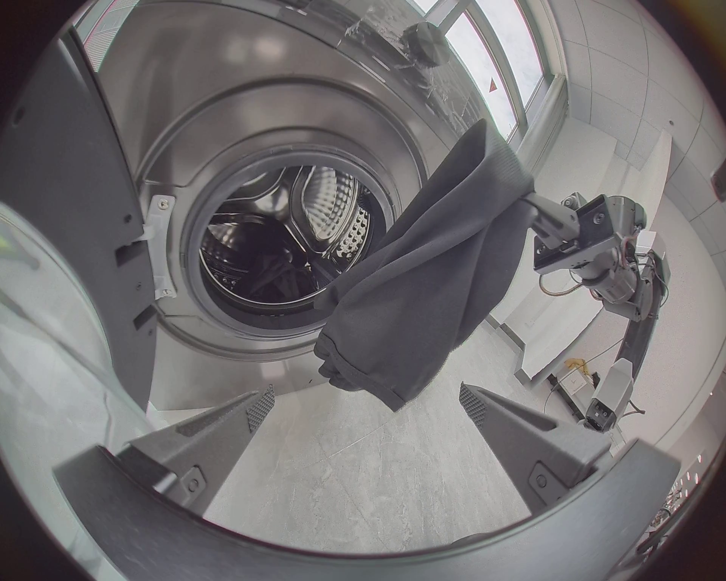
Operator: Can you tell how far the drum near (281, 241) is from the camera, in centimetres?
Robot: 53.6 cm
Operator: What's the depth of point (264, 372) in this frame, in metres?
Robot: 0.394 m
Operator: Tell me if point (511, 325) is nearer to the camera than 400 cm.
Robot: yes
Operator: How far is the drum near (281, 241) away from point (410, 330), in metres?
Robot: 0.507 m
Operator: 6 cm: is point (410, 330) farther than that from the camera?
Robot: yes
